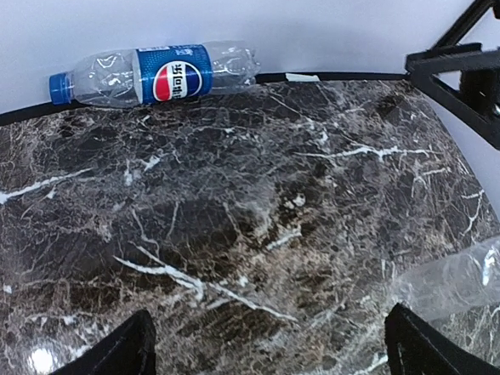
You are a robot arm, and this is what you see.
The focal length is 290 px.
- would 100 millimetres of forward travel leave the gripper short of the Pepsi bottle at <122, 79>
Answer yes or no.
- Yes.
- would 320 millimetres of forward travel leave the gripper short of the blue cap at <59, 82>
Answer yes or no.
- No.
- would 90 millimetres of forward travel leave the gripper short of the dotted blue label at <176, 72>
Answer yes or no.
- Yes.
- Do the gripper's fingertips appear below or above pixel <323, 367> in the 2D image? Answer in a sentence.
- The gripper's fingertips appear above pixel <323, 367> in the 2D image.
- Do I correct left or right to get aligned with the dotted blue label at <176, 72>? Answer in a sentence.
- In this image, the dotted blue label at <176, 72> sits on the gripper's left.
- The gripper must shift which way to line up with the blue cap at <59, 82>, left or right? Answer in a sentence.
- Compared with the jaws, the blue cap at <59, 82> is off to the left.
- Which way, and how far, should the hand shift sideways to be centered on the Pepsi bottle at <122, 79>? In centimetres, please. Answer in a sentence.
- Centering the tool tip on the Pepsi bottle at <122, 79> calls for a sideways translation of 14.0 centimetres left.
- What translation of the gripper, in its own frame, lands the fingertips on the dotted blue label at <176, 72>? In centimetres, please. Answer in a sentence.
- The fingertips will meet the dotted blue label at <176, 72> after a gripper-frame move of 9.3 centimetres left, 6.7 centimetres up and 22.9 centimetres forward.
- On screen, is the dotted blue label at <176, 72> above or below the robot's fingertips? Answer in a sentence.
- The dotted blue label at <176, 72> appears above the robot's fingertips in the camera image.
